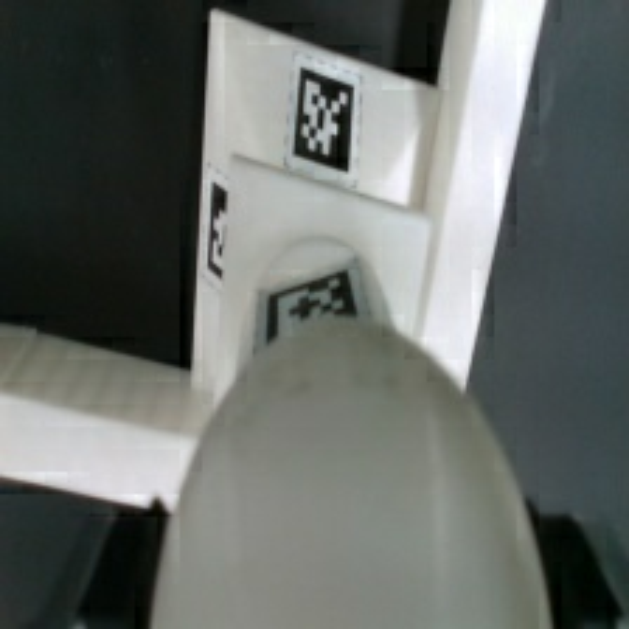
### How far does the camera sit from pixel (293, 141)? Tell me briefly.
Pixel (293, 141) lies at roughly 154mm from the camera.

### Give me the depth of pixel (153, 464). Tell me briefly.
The camera's distance to pixel (153, 464) comes out to 169mm.

### depth of pixel (408, 304)
Tell me briefly.
The depth at pixel (408, 304) is 126mm.

### how far apart pixel (557, 141) and pixel (360, 203)
Tell me briefly.
Straight-line distance, pixel (557, 141) to pixel (360, 203): 112mm.

### quick check: pixel (360, 203) or pixel (557, 141) closer to cam? Use a full sentence.
Of the two, pixel (360, 203) and pixel (557, 141), the one nearest the camera is pixel (360, 203).

### How far away from the viewer does pixel (181, 445) sit? Tell me briefly.
Judging by eye, pixel (181, 445) is 169mm from the camera.

